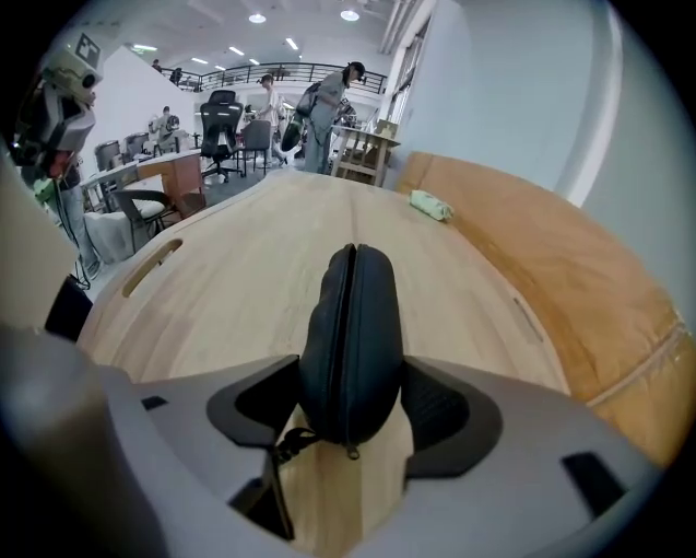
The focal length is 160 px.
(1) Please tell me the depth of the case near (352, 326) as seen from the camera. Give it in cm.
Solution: Around 10.1 cm.
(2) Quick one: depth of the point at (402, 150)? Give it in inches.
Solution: Around 54.5 in.
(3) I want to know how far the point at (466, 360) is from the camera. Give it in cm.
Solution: Around 15.6 cm.
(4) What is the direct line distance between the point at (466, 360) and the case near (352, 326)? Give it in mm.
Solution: Around 158 mm.
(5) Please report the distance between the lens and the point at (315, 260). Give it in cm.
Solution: Around 22.2 cm.
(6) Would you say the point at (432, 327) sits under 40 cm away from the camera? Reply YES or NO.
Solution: YES.
